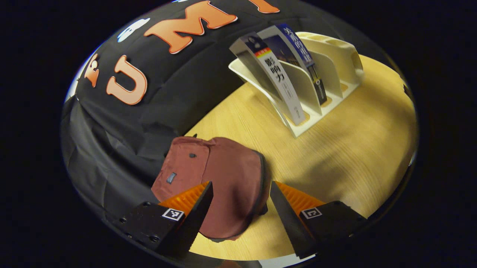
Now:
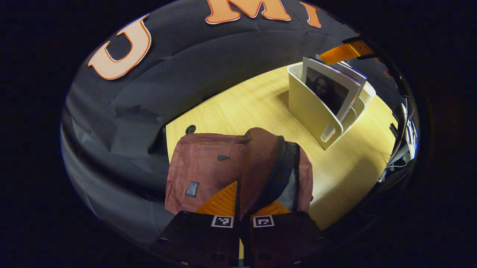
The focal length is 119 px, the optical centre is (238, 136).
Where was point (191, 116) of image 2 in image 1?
[197, 127]
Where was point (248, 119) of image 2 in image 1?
[229, 122]
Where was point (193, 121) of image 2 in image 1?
[197, 131]
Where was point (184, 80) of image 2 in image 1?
[182, 100]
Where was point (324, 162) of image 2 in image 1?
[294, 156]
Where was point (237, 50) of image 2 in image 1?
[211, 66]
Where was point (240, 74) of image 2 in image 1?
[228, 85]
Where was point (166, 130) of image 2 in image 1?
hidden
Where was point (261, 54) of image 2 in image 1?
hidden
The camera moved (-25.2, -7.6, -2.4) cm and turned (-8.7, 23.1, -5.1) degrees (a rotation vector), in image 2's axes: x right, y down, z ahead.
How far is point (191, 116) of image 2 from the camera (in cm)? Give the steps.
Match in image 1: (197, 127)
Lens distortion: small
Without the rotation = (197, 127) rotated by (8.7, -23.1, 5.1) degrees = (130, 96)
Parallax in x = 130 − 191 = -61 px
Pixels from centre = 130 − 238 = -108 px
Depth = (focal length × move right − pixels from centre × move ahead) / parallax = (119 × (-25.2) − (-108) × (-2.4)) / (-61) = (-2998.8 − 259.2) / (-61) = -3258 / (-61) = 53.4 cm
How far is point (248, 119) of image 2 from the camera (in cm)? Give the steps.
Match in image 1: (229, 122)
Lens distortion: small
Without the rotation = (229, 122) rotated by (8.7, -23.1, 5.1) degrees = (177, 97)
Parallax in x = 177 − 248 = -71 px
Pixels from centre = 177 − 238 = -61 px
Depth = (focal length × move right − pixels from centre × move ahead) / parallax = (119 × (-25.2) − (-61) × (-2.4)) / (-71) = (-2998.8 − 146.4) / (-71) = -3145.2 / (-71) = 44.3 cm
